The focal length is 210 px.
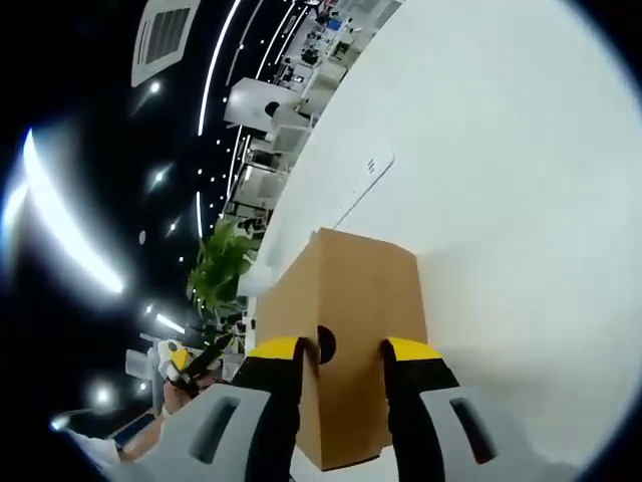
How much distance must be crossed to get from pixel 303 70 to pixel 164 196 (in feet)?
13.62

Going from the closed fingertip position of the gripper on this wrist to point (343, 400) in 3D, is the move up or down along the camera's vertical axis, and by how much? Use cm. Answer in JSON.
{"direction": "down", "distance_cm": 2.7}

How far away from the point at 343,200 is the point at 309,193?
0.24 metres

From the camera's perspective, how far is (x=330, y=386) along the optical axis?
0.09 m

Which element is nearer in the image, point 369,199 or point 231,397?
point 231,397

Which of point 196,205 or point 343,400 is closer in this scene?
point 343,400

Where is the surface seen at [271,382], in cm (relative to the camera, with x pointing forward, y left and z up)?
(6.7, 2.5, -5.3)

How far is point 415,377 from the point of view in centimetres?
6.7

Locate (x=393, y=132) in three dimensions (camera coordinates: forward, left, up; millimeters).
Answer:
(259, -82, 157)

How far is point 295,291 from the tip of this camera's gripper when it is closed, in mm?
56

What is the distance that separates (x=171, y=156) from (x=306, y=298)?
4368mm

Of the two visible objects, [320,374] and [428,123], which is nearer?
[320,374]

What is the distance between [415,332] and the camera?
5.53 inches

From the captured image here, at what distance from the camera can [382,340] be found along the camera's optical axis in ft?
0.38

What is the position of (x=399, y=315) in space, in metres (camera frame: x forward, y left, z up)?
(0.137, -0.045, -0.050)

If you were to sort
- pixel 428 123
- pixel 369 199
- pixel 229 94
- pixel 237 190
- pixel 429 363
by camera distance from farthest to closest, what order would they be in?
pixel 237 190
pixel 229 94
pixel 369 199
pixel 428 123
pixel 429 363

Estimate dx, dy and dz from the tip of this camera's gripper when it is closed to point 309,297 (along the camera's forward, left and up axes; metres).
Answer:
(0.000, 0.027, 0.022)

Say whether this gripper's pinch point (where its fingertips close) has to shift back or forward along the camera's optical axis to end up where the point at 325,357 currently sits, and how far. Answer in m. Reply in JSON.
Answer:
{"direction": "back", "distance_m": 0.029}

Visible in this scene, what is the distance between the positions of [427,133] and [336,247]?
0.17 m

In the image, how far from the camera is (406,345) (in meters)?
0.10

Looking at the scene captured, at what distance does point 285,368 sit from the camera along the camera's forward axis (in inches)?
3.06

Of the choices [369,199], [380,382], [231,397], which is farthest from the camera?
[369,199]

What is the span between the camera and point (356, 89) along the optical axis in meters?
0.45

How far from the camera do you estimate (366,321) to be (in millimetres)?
119

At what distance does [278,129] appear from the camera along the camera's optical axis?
6.725ft

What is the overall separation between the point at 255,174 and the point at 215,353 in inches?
221.95

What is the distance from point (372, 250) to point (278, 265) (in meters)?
0.65
